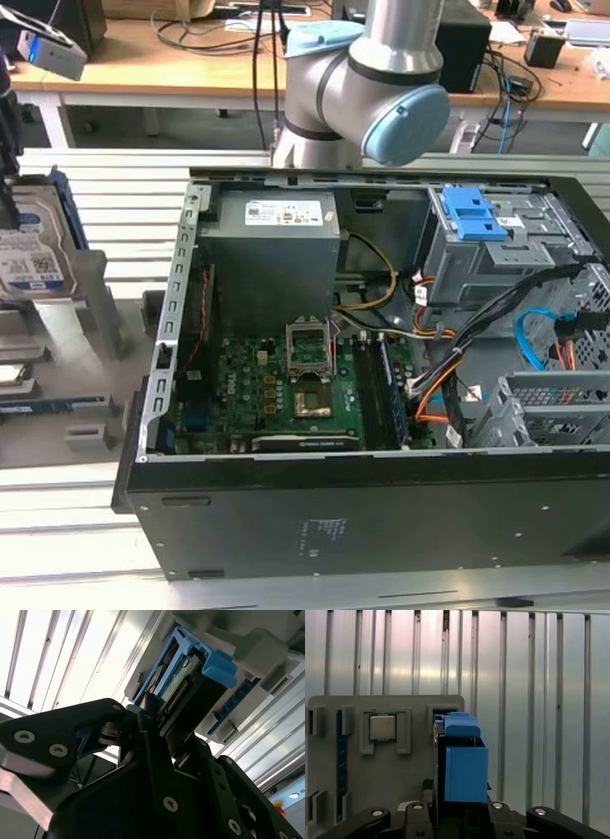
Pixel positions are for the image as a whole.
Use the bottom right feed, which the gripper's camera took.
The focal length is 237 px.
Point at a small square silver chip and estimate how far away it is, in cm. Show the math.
Location: (383, 727)
Opposite edges: (383, 714), (383, 740)
Apparent size = 740 - 714 = 26 px
Actual size ≈ 3.4 cm
Distance from the camera = focal length · actual size / apparent size = 237 · 3.4 / 26 = 31.0 cm
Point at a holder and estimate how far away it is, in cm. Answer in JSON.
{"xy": [326, 792], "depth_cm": 30.7}
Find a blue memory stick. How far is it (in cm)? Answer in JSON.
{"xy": [340, 756], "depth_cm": 29.3}
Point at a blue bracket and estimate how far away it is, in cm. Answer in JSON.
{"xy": [464, 771], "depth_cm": 11.3}
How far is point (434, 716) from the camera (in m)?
0.278
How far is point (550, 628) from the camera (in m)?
0.331
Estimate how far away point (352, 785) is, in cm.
30.9
